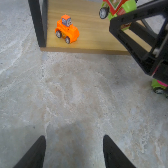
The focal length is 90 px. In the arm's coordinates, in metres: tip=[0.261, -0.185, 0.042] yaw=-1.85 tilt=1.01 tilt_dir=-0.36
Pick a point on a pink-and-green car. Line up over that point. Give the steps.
Pink-and-green car: at (159, 87)
Where the gripper would land: (70, 141)
Gap right in the image ≈ 0.155 m
Gap up in the image ≈ 0.077 m
Image right, in the arm's axes = (cos(yaw), sin(yaw)) = (cos(-1.85), sin(-1.85)) = (-0.276, -0.961)
Image up, in the arm's axes = (-sin(yaw), cos(yaw)) = (0.961, -0.276)
Move = gap right * image right + gap up * image up = 0.155 * (-0.276, -0.961) + 0.077 * (0.961, -0.276) = (0.031, -0.170) m
Target = tip + move = (0.261, -0.185) + (0.031, -0.170) = (0.292, -0.355) m
Length of the move = sqrt(0.031^2 + (-0.170)^2) = 0.173 m
Lined up before the move (within 0.02 m)? 0.173 >= 0.02, so no
